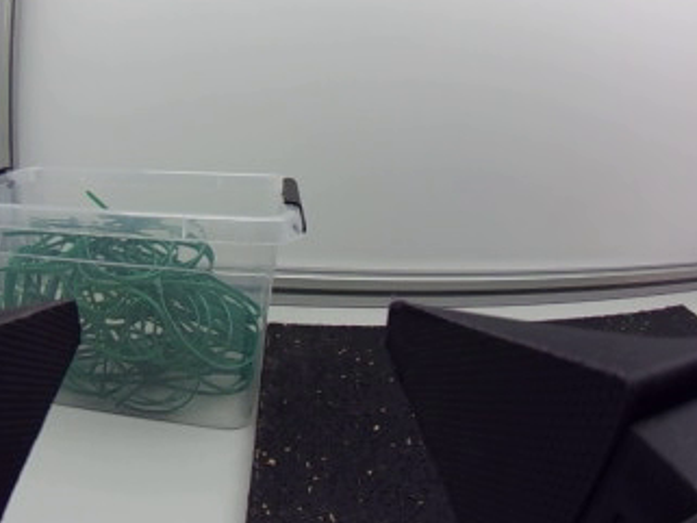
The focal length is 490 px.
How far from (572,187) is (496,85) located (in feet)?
0.638

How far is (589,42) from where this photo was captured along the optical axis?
617mm

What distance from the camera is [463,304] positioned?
0.646 meters

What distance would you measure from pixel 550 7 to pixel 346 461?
0.624 metres

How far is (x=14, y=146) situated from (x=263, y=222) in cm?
47.9

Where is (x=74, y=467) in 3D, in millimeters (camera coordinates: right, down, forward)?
(-177, 152, 282)

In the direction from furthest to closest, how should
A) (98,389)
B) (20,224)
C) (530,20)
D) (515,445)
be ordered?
(530,20) > (98,389) > (20,224) > (515,445)

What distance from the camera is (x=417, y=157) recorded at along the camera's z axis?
63.1 cm

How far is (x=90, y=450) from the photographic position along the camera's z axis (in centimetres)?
30.4

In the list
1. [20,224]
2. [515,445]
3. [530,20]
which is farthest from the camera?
[530,20]

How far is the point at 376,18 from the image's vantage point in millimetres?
568

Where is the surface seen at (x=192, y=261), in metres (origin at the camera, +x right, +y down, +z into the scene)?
(-0.098, 0.001, 0.301)

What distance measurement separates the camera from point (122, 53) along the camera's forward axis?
1.753ft

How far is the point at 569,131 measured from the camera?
0.652m

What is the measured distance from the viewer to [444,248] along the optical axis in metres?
0.675

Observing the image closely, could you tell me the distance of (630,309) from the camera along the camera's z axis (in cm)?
65.4

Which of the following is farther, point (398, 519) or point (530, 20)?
point (530, 20)

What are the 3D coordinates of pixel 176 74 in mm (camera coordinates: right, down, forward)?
(-210, -233, 555)

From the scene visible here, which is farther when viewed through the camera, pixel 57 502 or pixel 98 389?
pixel 98 389

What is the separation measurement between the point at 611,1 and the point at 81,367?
0.816 metres

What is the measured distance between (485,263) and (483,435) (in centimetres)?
63.7

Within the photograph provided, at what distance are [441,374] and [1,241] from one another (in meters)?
0.323

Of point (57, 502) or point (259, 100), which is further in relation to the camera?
point (259, 100)
